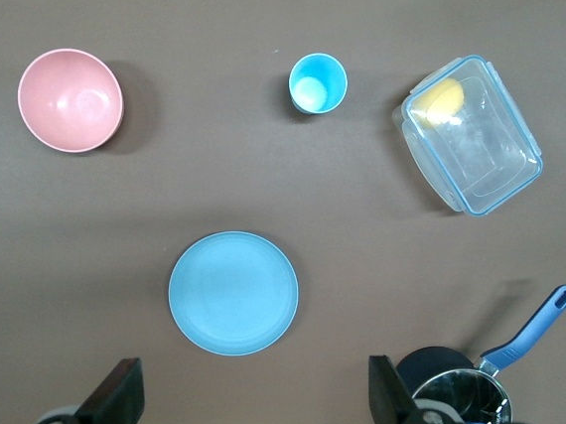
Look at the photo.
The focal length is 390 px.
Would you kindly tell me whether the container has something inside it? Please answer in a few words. Yes, it does.
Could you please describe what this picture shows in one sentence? A top-down view shows a pink bowl, a blue cup, a blue plate, a clear lidded container with a yellow item inside, and a pan with a blue handle on a grey-brown surface, with dark gripper fingers at the bottom edge.
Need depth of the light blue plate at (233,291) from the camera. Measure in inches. The camera sees the light blue plate at (233,291) at a depth of 24.1 inches.
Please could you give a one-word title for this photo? Kitchenware
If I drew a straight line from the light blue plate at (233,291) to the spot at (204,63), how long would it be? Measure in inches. A straight line from the light blue plate at (233,291) to the spot at (204,63) would be 13.9 inches long.
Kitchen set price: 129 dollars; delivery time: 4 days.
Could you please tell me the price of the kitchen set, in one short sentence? The kitchen set costs 129 dollars.
